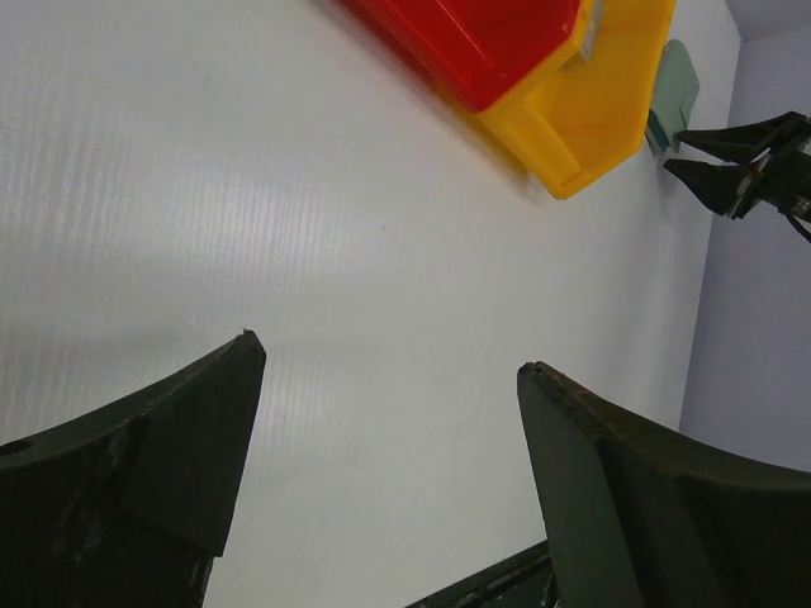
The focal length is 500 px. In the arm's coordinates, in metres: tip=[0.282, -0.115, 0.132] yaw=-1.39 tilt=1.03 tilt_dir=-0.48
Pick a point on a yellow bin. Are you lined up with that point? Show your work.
Yellow bin: at (573, 119)
Spot straight below the gripper: (215, 327)
Error right in the image: about 0.279 m
Error up in the image: about 0.134 m
Image right, in the arm's axes = (cos(yaw), sin(yaw)) = (cos(-1.39), sin(-1.39)) = (0.180, -0.984)
Image up, in the arm's axes = (-sin(yaw), cos(yaw)) = (0.984, 0.180)
Move = error right * image right + error up * image up = 0.279 * (0.180, -0.984) + 0.134 * (0.984, 0.180) = (0.182, -0.250) m
Target = tip + move = (0.282, -0.115) + (0.182, -0.250) = (0.464, -0.365) m
Length of the move = sqrt(0.182^2 + (-0.250)^2) = 0.309 m
Lined up (within 0.02 m)? 0.309 >= 0.02, so no
